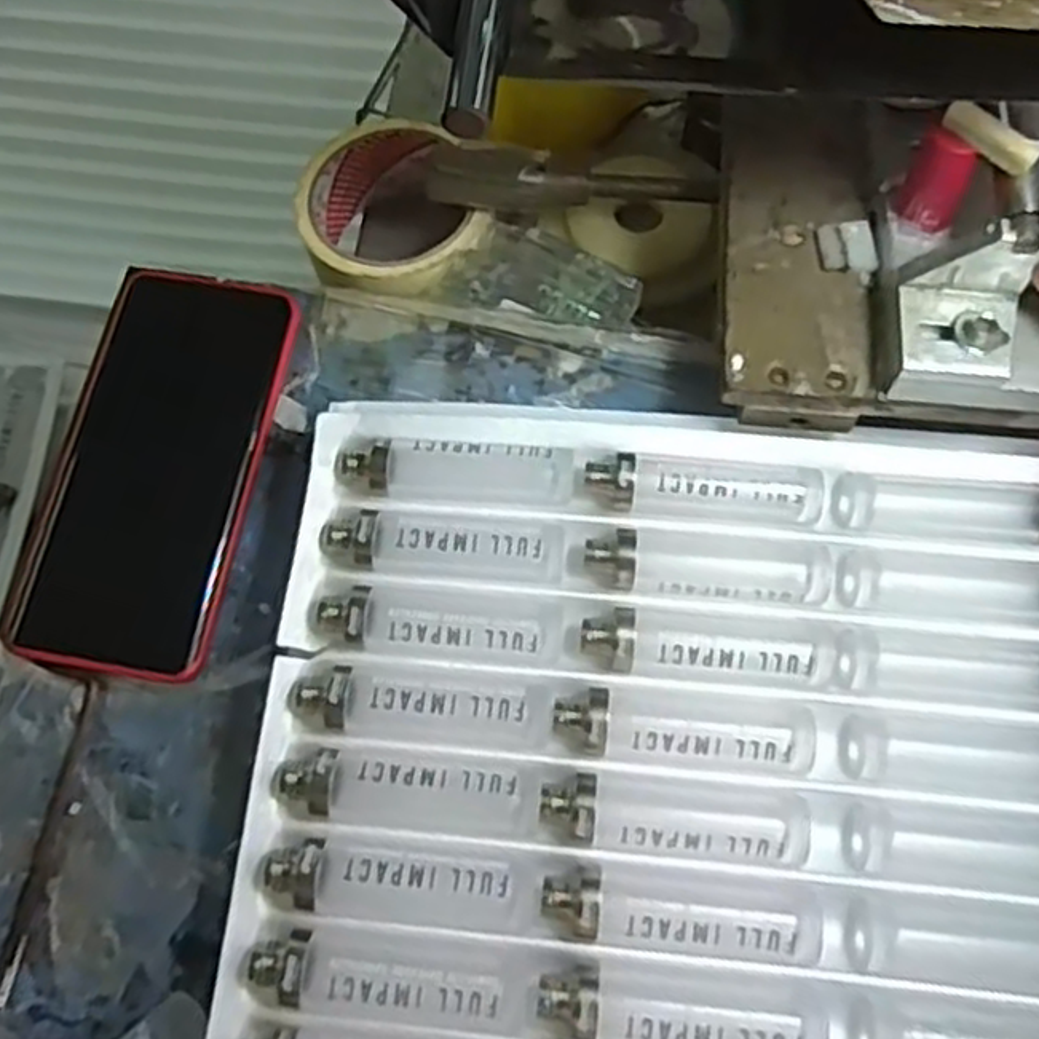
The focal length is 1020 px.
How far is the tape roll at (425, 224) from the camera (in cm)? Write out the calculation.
Edges: (295, 221), (491, 221)
Physical span: about 9.5 cm
Span in pixels = 491 - 295 = 196 px
Depth = focal length * physical span / span in pixels = 1020 * 9.5 / 196 = 49.4 cm
